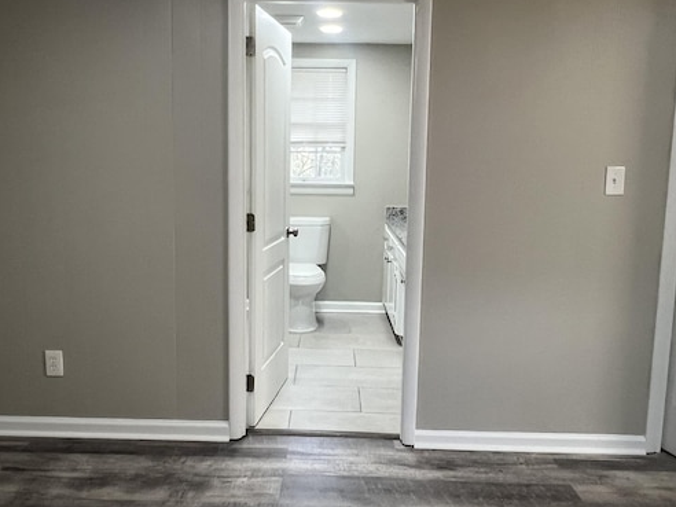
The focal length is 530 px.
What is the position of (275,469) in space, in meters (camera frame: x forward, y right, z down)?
(2.35, -0.27, 0.93)

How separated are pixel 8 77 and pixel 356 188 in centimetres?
273

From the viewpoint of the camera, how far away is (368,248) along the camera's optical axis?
4.56 metres

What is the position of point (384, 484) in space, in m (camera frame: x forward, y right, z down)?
(2.27, 0.19, 0.95)

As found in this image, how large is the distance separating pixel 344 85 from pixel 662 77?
255 centimetres

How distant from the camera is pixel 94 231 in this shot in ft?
7.90

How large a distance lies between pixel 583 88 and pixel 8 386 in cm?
295

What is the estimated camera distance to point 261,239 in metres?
2.61

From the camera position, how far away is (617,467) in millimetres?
2437

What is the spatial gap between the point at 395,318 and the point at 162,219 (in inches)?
80.6

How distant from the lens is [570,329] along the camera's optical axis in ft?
8.10

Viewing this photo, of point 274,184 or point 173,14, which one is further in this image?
point 274,184

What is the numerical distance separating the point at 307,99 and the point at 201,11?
216 centimetres

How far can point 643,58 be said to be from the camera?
2.27 metres

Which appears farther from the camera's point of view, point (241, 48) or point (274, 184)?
point (274, 184)

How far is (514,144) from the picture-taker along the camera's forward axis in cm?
233

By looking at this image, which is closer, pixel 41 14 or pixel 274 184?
pixel 41 14

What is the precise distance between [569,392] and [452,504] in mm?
790

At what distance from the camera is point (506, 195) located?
2.37 meters

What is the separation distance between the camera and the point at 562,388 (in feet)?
8.23

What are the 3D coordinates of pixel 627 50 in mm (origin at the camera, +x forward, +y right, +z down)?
(2266, 1241, -875)
